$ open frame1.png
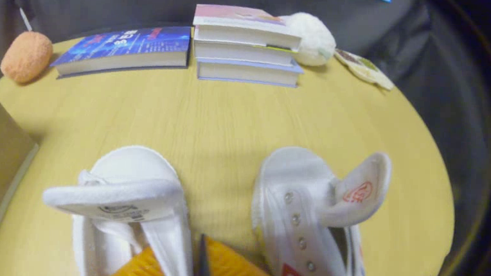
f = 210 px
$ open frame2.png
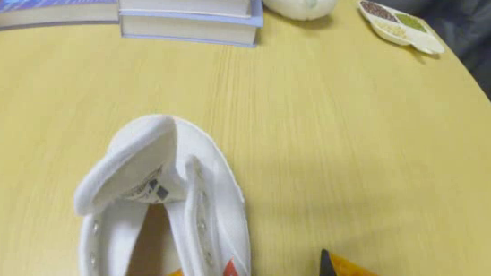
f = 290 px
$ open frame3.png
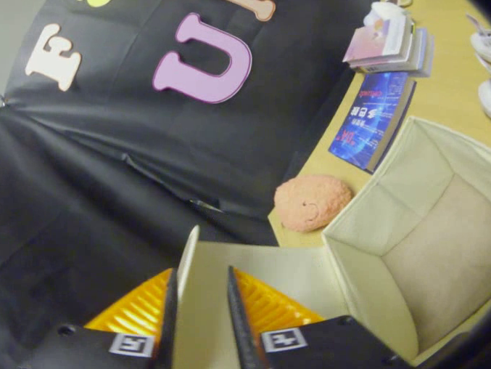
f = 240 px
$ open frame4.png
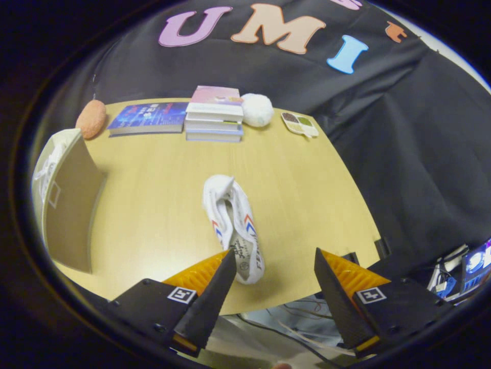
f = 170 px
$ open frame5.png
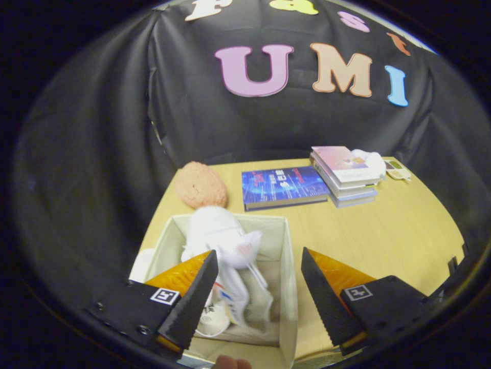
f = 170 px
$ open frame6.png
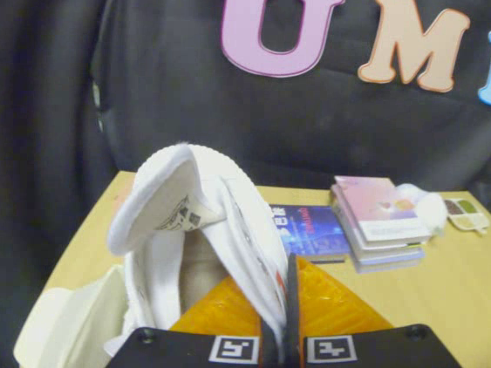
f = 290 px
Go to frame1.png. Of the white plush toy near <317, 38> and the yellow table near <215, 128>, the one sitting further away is the white plush toy.
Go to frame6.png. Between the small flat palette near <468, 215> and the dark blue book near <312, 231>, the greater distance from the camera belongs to the small flat palette.
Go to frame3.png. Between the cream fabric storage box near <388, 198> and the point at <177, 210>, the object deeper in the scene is the point at <177, 210>.
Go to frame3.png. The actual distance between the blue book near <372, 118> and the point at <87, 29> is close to 97.8 cm.
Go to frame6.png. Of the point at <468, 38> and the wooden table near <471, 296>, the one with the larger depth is the point at <468, 38>.
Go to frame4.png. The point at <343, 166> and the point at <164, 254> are 63.5 cm apart.
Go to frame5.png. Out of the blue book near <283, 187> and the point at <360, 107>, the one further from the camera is the point at <360, 107>.
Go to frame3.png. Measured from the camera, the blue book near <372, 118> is 46.3 cm away.
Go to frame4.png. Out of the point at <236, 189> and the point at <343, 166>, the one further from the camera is the point at <343, 166>.
